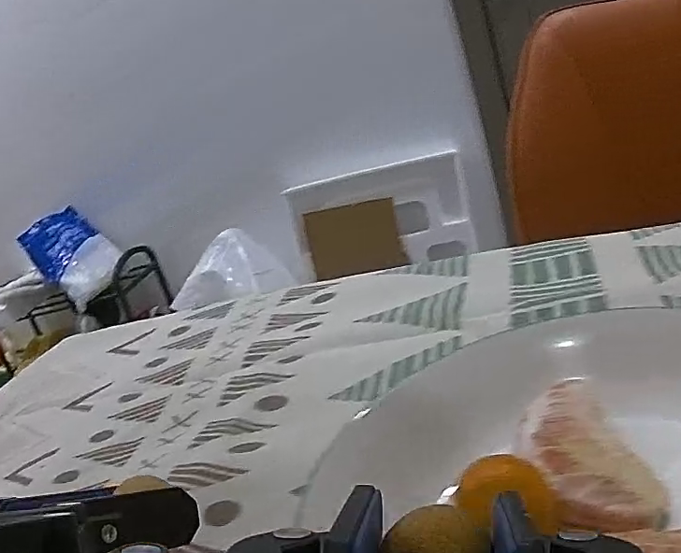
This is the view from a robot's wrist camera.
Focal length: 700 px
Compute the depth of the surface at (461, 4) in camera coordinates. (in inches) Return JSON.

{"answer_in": 59.7}

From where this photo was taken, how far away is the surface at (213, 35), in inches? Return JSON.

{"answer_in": 67.2}

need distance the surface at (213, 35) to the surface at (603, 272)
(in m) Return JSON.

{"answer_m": 1.517}

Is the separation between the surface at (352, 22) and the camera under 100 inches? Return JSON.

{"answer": true}

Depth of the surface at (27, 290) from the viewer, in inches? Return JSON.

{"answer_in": 77.7}

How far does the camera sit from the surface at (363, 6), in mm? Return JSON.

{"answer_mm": 1581}

